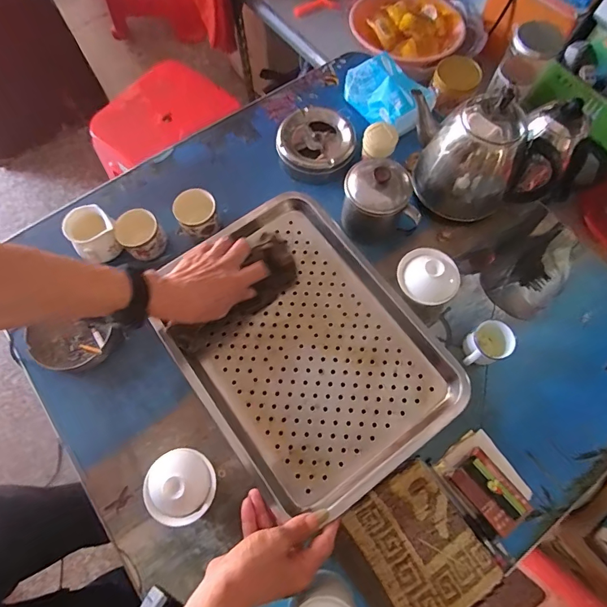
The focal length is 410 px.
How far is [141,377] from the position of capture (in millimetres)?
557

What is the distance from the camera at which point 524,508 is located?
0.473 metres

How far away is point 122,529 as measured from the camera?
0.501 meters

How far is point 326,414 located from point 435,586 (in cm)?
22.4

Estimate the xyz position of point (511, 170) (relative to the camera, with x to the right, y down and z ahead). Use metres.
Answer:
(0.290, -0.186, 0.570)

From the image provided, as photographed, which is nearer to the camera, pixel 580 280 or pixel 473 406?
pixel 473 406

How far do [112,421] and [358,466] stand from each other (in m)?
0.326

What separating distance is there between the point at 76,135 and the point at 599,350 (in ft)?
5.715

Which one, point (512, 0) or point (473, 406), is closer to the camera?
point (473, 406)

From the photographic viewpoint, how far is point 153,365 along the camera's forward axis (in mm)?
561

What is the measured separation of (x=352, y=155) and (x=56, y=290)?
46.1cm

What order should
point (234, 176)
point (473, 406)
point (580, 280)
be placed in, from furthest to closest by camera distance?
point (234, 176) > point (580, 280) > point (473, 406)

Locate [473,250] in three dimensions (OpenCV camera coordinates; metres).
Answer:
(0.258, -0.080, 0.619)

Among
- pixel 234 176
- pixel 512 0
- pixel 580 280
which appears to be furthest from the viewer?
pixel 512 0

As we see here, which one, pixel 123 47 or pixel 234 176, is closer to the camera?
pixel 234 176

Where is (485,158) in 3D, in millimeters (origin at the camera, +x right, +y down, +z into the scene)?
(247, -196, 553)

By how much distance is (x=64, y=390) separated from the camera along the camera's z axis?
1.802 feet

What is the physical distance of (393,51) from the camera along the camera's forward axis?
0.839 m

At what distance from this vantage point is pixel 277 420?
1.687 feet

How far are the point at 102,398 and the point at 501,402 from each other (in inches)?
20.77

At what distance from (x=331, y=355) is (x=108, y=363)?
12.02 inches

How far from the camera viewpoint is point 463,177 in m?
0.584

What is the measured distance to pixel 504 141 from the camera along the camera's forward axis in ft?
1.728
